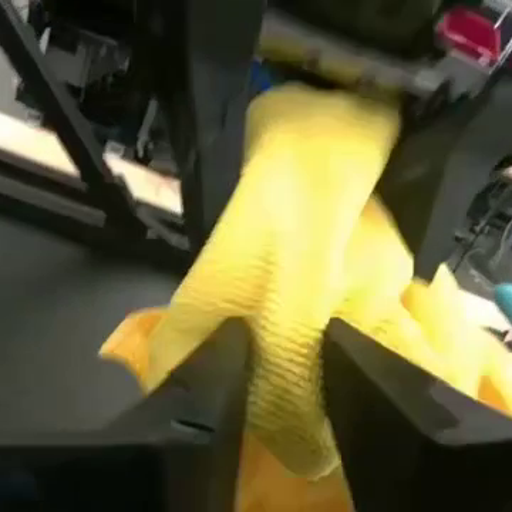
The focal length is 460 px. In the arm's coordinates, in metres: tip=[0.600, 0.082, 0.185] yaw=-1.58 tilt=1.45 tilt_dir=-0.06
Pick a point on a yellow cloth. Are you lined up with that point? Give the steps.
Yellow cloth: pixel (303, 262)
Where the gripper would land if lowered straight down: (286, 337)
Offset right in the picture ≈ -0.002 m
Offset up in the picture ≈ 0.006 m
Picture right, in the arm's axes = (cos(yaw), sin(yaw)) = (cos(-1.58), sin(-1.58)) = (-0.009, -1.000)
Picture up, in the arm's axes = (-sin(yaw), cos(yaw)) = (1.000, -0.009)
Move = offset right × picture right + offset up × picture up = -0.002 × (-0.009, -1.000) + 0.006 × (1.000, -0.009) = (0.006, 0.002) m
Goal = tip + move = (0.600, 0.082) + (0.006, 0.002) = (0.606, 0.084) m
Length of the move = √(0.006² + 0.002²) = 0.006 m
Lined up (within 0.02 m)? 0.006 < 0.02, so yes
